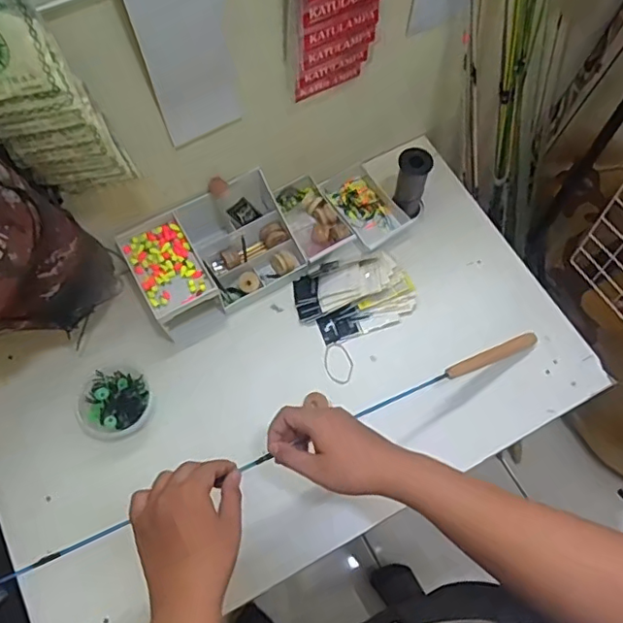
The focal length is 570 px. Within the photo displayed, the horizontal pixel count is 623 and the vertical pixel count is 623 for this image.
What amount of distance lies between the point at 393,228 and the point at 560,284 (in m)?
0.570

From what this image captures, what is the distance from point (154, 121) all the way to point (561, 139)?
791 millimetres

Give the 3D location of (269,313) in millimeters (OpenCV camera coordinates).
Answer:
(-62, 4, 832)

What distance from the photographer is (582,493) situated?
1.410m

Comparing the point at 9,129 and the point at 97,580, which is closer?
the point at 9,129

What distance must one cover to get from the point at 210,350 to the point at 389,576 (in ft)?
2.729

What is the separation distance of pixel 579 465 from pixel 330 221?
97.8 centimetres

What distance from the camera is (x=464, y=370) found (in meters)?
0.811

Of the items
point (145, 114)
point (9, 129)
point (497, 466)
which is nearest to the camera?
point (9, 129)

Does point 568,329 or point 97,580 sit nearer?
point 97,580

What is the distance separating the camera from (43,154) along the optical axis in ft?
1.826

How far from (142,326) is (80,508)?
0.853 feet

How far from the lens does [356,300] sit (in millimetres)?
818

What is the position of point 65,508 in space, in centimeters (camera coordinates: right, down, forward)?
(-31.9, 25.5, 73.4)

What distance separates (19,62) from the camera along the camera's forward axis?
0.462 metres

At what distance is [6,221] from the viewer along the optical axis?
0.524m

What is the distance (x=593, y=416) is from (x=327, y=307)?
2.806 feet

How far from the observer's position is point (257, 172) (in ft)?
2.682

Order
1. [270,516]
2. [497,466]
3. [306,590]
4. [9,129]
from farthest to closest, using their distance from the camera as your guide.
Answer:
[306,590] → [497,466] → [270,516] → [9,129]

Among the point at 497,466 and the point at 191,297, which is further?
the point at 497,466

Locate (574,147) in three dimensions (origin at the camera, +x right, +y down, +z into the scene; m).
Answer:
(0.497, -0.310, 1.066)

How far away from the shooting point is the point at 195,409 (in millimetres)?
764

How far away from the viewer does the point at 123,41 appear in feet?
1.795
